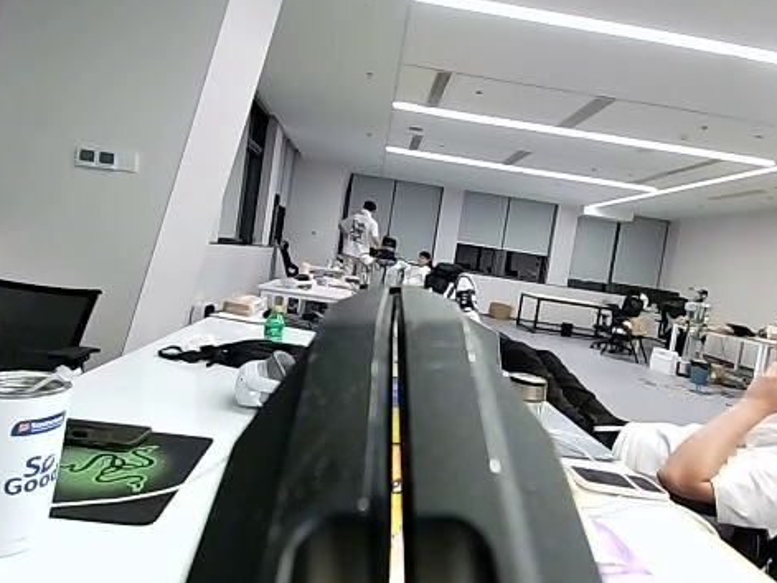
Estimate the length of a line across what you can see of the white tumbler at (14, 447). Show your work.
True size ≈ 18.0 cm
Edge pixels: (5, 556), (22, 372)
Size in the image = √((22 − 5)² + (556 − 372)²) = 185 px
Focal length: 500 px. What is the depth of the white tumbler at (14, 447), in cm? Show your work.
Distance from the camera = focal length × true size ÷ size in the image = 500 × 18.0 ÷ 185 = 48.6 cm
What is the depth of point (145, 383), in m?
1.09
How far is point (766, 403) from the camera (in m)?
1.11
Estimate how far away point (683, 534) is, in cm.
76.0
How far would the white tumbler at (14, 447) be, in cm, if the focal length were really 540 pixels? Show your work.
Distance from the camera = focal length × true size ÷ size in the image = 540 × 18.0 ÷ 185 = 52.5 cm
